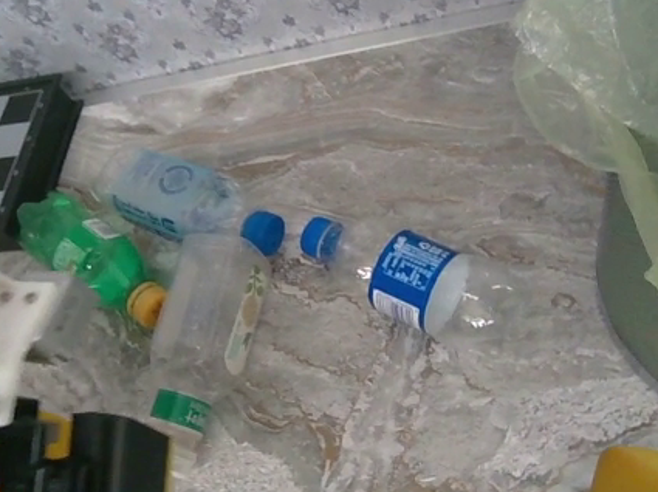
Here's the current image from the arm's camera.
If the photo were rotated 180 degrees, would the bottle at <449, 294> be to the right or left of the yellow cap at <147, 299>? left
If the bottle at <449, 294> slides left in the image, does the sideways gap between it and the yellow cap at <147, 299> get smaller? yes
